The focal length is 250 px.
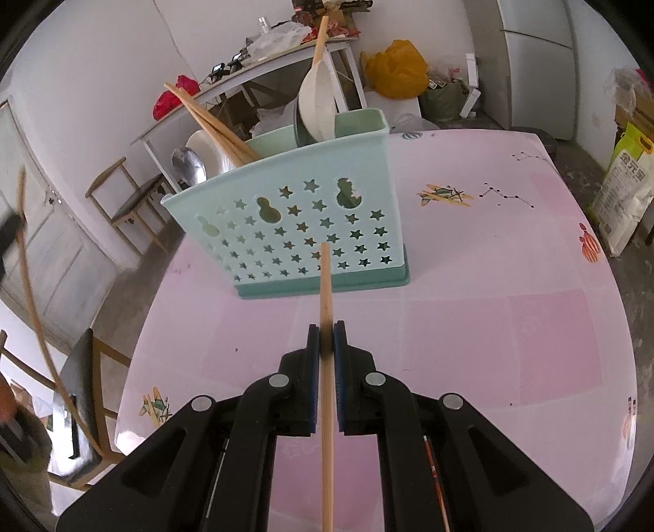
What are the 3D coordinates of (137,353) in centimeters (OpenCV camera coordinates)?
(-26.6, 11.9, 27.4)

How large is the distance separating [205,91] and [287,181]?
98.2cm

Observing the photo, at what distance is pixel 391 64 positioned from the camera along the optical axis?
109.7 centimetres

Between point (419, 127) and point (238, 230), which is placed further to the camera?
point (419, 127)

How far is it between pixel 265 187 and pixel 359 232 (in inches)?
2.94

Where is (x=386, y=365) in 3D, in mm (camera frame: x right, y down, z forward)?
(49, 73, 182)

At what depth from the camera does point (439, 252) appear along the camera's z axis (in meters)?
0.231

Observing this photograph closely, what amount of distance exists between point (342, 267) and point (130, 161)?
2023 mm

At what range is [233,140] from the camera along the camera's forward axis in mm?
186

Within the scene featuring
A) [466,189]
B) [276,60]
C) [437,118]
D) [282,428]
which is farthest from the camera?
[437,118]

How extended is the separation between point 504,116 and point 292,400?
6.279ft

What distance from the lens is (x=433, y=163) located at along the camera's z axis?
1.078 feet

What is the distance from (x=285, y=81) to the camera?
62.71 inches

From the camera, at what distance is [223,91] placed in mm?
753

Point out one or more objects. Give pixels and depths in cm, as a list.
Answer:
- pink tabletop [491,319]: 17.1 cm
- chair [141,197]: 117.3 cm
- wooden chopstick [326,327]: 13.0 cm
- ladle [317,102]: 12.4 cm
- mint star-punched plastic caddy [303,229]: 18.6 cm
- spoon [188,166]: 19.7 cm

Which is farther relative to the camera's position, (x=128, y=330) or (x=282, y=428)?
(x=128, y=330)

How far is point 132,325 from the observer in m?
1.100

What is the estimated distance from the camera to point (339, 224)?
17.8cm
